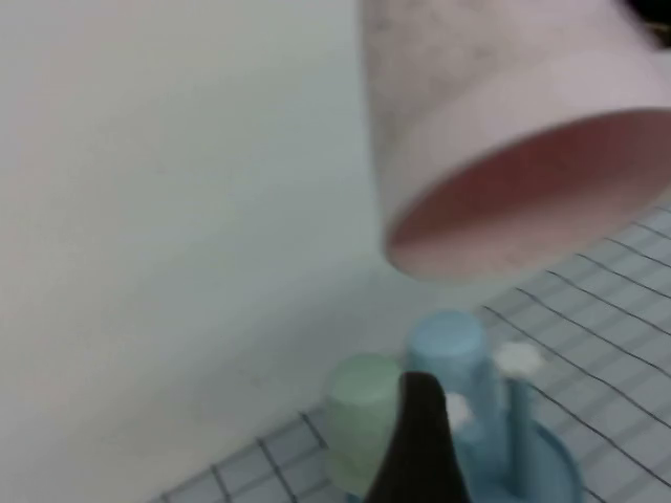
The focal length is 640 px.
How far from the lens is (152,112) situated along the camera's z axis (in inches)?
18.82

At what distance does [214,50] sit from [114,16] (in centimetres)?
7.3

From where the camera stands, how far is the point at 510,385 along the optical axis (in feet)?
1.487

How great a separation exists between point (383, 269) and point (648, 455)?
28.0cm

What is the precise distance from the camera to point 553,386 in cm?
62.6

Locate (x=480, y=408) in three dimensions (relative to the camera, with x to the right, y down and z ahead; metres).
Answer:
(0.104, 0.110, 0.467)

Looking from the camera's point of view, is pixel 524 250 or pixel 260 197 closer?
pixel 524 250

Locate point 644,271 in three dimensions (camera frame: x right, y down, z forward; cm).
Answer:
(36.5, 1.7, 76.5)

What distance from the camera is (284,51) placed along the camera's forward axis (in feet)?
1.678

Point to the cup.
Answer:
(503,137)

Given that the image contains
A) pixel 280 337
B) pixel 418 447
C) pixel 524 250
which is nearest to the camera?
pixel 418 447

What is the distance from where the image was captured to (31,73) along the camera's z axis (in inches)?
17.10

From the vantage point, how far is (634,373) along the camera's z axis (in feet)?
2.029

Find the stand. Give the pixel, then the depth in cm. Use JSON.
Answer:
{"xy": [550, 473], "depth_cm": 50.3}

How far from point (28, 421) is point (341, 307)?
28.5cm

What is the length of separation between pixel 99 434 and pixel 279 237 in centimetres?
22.5

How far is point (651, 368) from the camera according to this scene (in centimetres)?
61.9

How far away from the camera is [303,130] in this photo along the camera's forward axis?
0.540 m

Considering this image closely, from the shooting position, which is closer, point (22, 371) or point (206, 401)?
point (22, 371)
